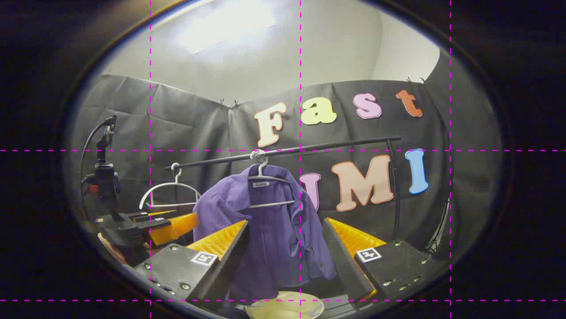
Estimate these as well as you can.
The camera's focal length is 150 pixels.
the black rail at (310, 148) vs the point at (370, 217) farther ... the point at (370, 217)
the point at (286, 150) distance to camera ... 17.3 inches
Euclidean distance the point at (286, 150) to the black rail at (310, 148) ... 2.8 inches
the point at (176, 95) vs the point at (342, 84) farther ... the point at (342, 84)
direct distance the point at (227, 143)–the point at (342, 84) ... 41.5 inches
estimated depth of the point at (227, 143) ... 40.3 inches
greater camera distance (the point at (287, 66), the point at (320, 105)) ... the point at (287, 66)
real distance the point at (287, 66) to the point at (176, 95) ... 48.4 inches
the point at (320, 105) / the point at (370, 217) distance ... 34.2 inches
